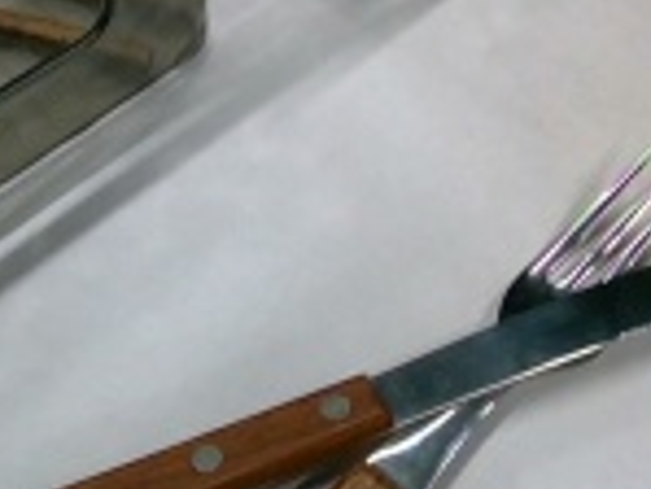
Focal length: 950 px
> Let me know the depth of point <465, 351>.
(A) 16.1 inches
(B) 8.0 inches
B
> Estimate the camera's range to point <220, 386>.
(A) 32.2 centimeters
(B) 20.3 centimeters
B
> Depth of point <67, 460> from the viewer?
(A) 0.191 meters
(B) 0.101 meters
A
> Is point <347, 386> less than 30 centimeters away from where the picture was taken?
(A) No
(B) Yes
B
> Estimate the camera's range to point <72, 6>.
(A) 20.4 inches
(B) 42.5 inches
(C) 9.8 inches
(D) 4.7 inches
C
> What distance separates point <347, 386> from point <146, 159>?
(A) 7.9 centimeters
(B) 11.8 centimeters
A
